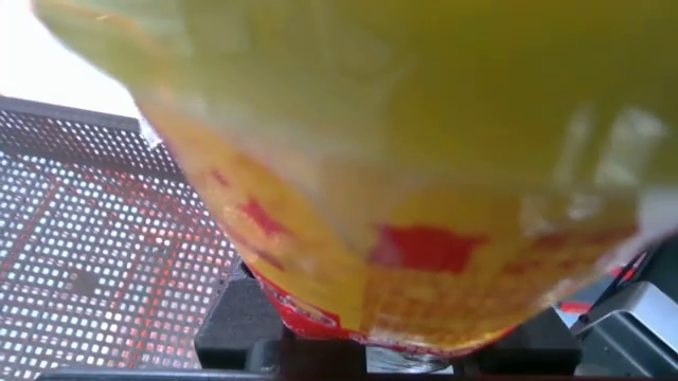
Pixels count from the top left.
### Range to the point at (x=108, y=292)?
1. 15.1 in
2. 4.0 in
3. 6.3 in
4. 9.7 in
1.

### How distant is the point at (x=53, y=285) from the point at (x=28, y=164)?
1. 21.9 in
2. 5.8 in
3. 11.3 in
2.

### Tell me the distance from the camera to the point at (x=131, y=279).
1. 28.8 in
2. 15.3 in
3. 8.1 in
2.

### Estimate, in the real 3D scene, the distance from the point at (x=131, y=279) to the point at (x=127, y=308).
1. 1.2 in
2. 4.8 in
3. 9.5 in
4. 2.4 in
1.

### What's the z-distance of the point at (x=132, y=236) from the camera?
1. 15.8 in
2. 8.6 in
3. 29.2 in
1.

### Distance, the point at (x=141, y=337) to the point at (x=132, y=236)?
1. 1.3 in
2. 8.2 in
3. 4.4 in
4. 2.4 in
3.

